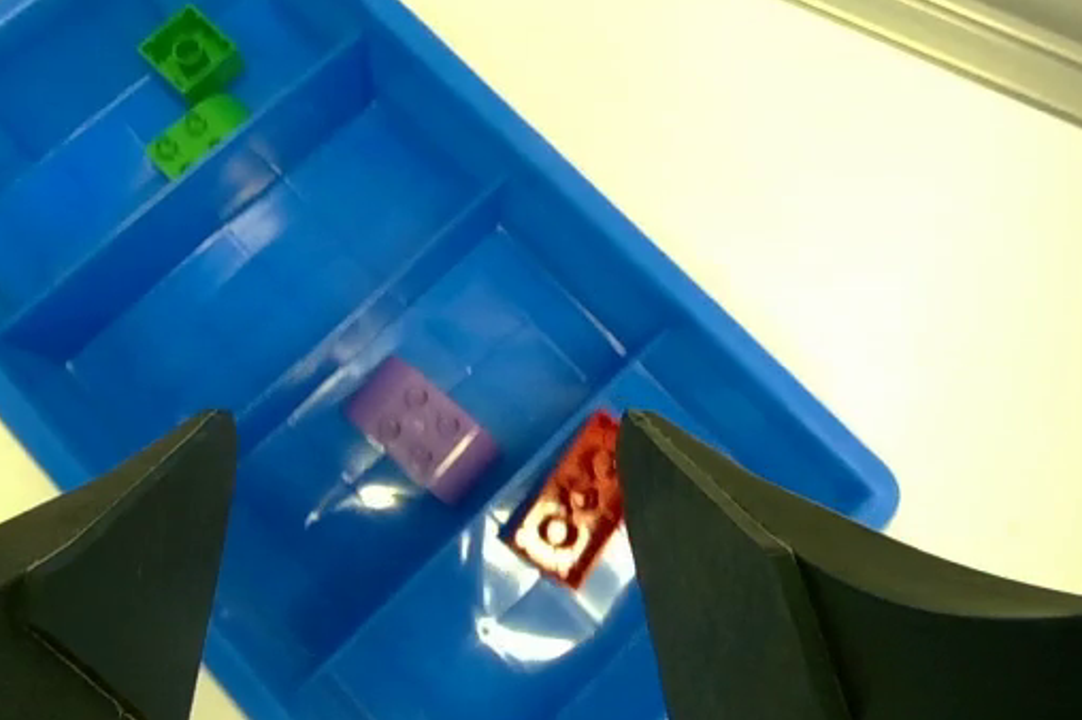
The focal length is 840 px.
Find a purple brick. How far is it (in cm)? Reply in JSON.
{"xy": [435, 442], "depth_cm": 32.6}
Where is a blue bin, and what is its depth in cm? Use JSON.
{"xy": [384, 214], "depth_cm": 36.9}
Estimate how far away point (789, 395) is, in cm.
27.3
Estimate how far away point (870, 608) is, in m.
0.07
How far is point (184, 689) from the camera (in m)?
0.12
